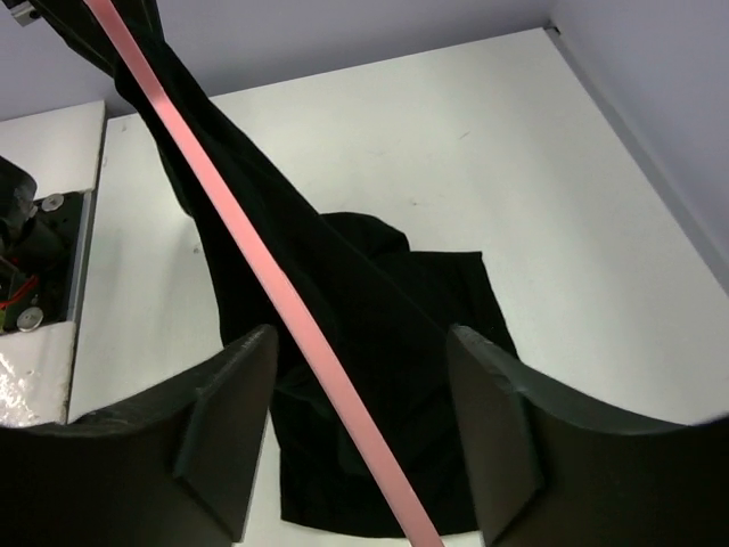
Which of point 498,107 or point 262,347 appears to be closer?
point 262,347

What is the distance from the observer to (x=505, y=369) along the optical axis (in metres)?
0.100

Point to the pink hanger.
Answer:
[235, 228]

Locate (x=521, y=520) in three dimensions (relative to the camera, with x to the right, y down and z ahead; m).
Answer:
(0.030, 0.046, 0.082)

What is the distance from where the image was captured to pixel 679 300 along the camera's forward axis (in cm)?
46.5

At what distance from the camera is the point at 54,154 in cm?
65.4

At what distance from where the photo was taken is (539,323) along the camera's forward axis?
466 mm

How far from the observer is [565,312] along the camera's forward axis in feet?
1.538

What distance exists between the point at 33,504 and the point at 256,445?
8.2 cm

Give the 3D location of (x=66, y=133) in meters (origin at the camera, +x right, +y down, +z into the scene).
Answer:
(-0.446, -0.209, 0.673)

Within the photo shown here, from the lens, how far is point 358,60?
735 millimetres

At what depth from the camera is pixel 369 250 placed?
0.503 metres

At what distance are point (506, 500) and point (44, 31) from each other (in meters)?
0.783

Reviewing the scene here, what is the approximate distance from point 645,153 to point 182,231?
1.968 feet

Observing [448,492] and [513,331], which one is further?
[513,331]

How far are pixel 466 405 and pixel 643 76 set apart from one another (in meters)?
0.617

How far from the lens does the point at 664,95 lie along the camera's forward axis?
0.534m

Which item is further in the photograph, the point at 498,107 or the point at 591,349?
the point at 498,107
